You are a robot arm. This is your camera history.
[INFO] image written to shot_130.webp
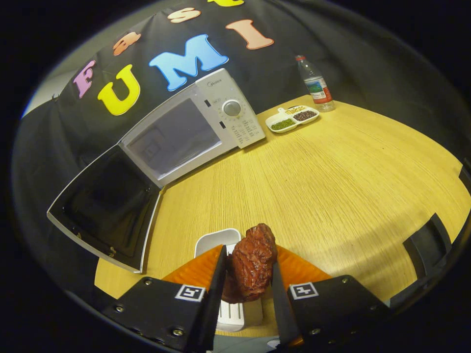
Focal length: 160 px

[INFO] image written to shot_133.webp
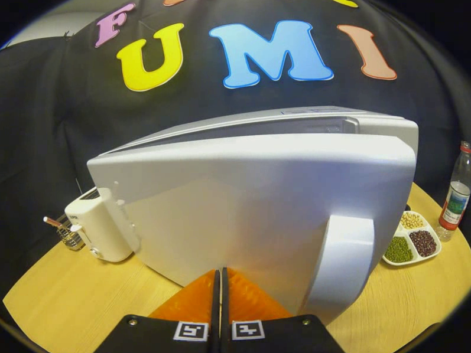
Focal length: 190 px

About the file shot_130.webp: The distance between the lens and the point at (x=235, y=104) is 33.1 cm.
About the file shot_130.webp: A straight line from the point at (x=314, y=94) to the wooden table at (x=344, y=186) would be 32.3 cm long.
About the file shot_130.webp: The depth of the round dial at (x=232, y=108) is 33.6 cm.
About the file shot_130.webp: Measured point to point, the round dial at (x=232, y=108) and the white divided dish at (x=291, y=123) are 17.1 cm apart.
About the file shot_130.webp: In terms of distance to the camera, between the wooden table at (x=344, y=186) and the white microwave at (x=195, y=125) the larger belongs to the white microwave.
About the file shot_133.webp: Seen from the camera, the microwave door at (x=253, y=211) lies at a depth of 10.7 cm.
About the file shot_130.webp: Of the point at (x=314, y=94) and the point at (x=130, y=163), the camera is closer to the point at (x=314, y=94).
